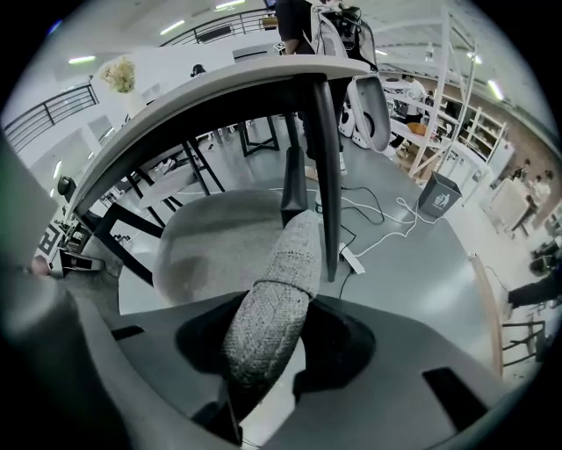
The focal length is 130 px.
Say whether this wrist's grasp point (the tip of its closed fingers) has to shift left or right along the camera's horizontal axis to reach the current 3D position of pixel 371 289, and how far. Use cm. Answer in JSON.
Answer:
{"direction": "right", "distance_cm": 48.4}

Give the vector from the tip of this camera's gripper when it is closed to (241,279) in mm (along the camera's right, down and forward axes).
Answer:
(-63, 50, 142)

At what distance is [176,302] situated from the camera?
229mm

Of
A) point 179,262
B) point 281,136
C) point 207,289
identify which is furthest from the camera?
point 281,136

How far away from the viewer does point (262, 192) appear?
37.5cm

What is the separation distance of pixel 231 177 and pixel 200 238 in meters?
1.22

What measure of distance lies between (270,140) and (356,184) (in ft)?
4.83

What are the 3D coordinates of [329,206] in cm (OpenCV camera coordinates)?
(11.3, -4.5, 27.1)

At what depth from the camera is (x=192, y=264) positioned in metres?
0.28

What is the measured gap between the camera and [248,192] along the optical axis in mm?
380

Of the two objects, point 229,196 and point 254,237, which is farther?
point 229,196

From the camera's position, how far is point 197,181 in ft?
2.10

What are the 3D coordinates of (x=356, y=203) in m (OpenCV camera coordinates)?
(0.576, -0.179, 0.877)

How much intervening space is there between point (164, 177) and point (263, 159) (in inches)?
43.14

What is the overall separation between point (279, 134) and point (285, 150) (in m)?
0.74

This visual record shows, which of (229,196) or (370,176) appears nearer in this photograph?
(229,196)

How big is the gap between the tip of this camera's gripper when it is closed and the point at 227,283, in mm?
180

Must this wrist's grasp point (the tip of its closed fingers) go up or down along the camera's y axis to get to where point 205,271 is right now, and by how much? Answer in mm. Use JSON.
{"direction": "down", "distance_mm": 44}

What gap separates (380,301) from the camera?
19.98 inches

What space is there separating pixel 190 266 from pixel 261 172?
1227mm

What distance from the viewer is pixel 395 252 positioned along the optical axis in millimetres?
623

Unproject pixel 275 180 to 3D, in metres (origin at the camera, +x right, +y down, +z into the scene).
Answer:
(-0.018, -0.437, 1.184)

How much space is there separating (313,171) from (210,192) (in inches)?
40.82

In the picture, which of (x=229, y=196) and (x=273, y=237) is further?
(x=229, y=196)

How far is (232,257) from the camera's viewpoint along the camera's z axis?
27.7 cm

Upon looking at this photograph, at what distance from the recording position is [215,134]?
2.59 m

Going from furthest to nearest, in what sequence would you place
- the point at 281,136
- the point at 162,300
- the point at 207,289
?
the point at 281,136, the point at 162,300, the point at 207,289
